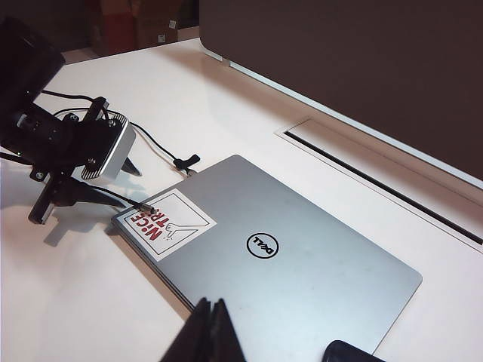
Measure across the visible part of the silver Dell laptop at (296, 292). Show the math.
True size ≈ 32.0 cm
Edges: (152, 197), (377, 345)
Size in the image = √((377 - 152)² + (345 - 197)²) = 269 px
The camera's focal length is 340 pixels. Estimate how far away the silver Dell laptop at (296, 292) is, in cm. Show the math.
Depth = focal length × true size / size in the image = 340 × 32.0 / 269 = 40.4 cm
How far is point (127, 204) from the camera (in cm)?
48.1
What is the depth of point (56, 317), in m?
0.351
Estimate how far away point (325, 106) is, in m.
0.739
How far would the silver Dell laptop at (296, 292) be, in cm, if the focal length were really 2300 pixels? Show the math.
Depth = focal length × true size / size in the image = 2300 × 32.0 / 269 = 273.6 cm
